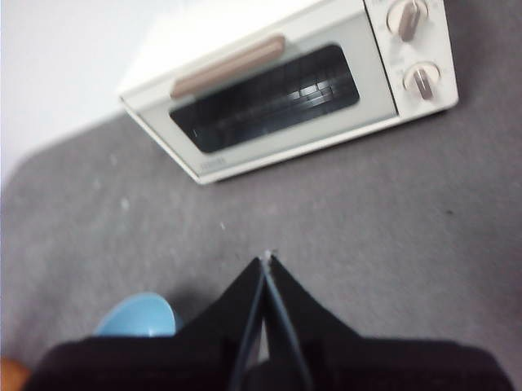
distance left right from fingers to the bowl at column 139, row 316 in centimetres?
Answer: 14.9cm left
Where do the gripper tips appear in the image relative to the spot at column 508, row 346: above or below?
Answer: Above
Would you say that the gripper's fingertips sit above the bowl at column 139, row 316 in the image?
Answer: Yes
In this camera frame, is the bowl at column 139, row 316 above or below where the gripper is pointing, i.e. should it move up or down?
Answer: Down
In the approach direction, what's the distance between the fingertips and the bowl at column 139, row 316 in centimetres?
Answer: 23.6cm
